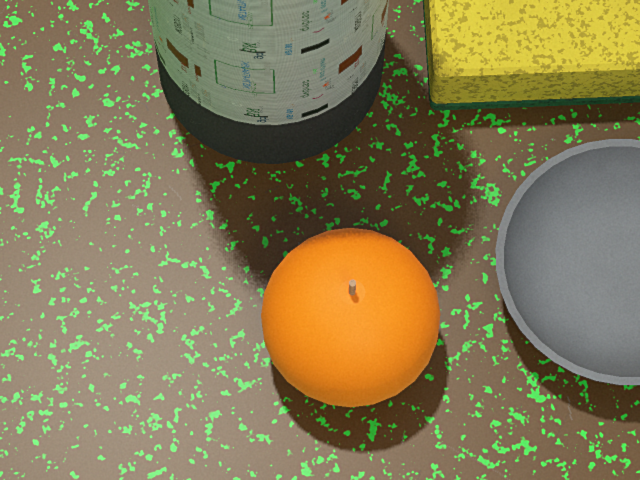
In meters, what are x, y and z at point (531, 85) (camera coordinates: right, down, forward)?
(0.080, -0.058, 0.890)

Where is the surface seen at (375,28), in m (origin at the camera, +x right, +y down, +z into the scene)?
(0.020, -0.075, 0.840)

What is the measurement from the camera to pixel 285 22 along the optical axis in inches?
30.77

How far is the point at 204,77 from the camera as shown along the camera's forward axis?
2.753 feet

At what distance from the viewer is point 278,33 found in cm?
78.9

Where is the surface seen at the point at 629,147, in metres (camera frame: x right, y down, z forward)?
(0.116, -0.035, 0.879)

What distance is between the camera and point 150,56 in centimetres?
91.7

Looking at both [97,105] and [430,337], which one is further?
[97,105]

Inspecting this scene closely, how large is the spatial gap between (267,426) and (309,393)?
3.4cm

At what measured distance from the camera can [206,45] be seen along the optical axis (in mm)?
810

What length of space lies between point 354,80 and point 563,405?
0.14 m

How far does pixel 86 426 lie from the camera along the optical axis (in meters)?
0.87

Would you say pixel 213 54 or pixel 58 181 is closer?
pixel 213 54

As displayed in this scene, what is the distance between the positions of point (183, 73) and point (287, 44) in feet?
0.21

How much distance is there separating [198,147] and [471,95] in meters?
0.11

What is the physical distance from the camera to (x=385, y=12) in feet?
2.78

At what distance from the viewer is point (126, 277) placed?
887 millimetres

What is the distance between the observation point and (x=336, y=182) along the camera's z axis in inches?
35.45

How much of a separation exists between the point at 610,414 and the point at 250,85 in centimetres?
18.2

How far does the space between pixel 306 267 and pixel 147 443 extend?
94 millimetres
